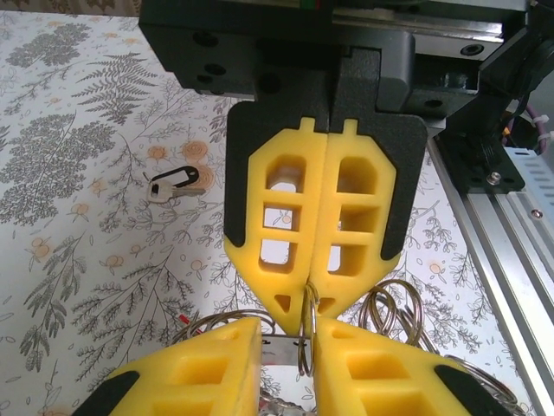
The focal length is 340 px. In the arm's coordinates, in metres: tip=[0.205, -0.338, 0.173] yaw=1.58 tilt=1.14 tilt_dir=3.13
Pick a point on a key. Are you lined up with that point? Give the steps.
Key: at (162, 191)
Going straight down, the gripper lands at: (285, 338)
Offset right in the picture ≈ -0.110 m
Offset up in the picture ≈ 0.185 m
Picture right, in the arm's axes = (cos(yaw), sin(yaw)) = (cos(1.58), sin(1.58)) = (-0.009, 1.000)
Picture up, in the arm's axes = (-sin(yaw), cos(yaw)) = (-1.000, -0.009)
Move = offset right · picture right + offset up · picture up = -0.110 · (-0.009, 1.000) + 0.185 · (-1.000, -0.009) = (-0.184, -0.112) m
New position = tip + move = (0.205, -0.338) + (-0.184, -0.112) = (0.021, -0.450) m
Length of the move = √((-0.184)² + (-0.112)²) = 0.215 m
Lined up (within 0.02 m)? 0.215 ≥ 0.02, so no
